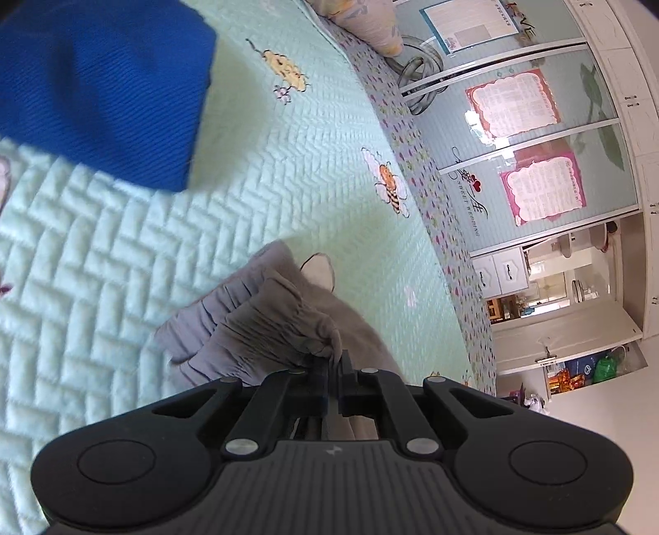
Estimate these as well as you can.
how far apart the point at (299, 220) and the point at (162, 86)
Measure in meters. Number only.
0.188
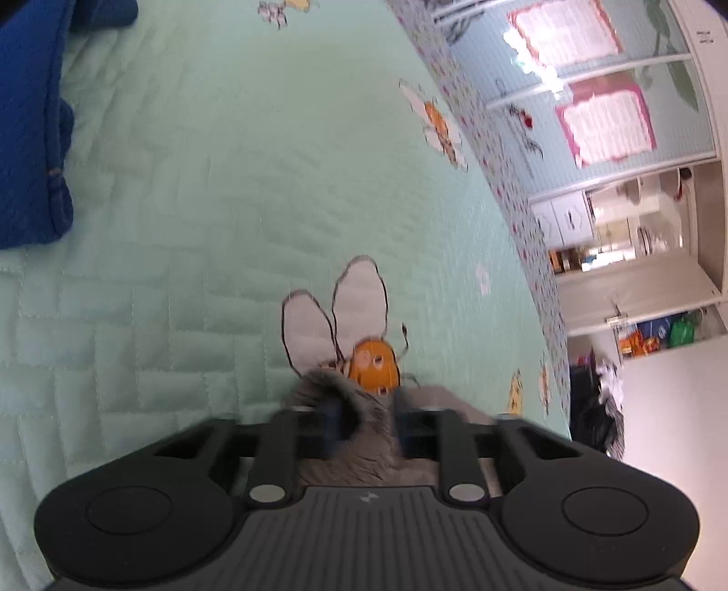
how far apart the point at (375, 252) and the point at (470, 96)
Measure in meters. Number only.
0.925
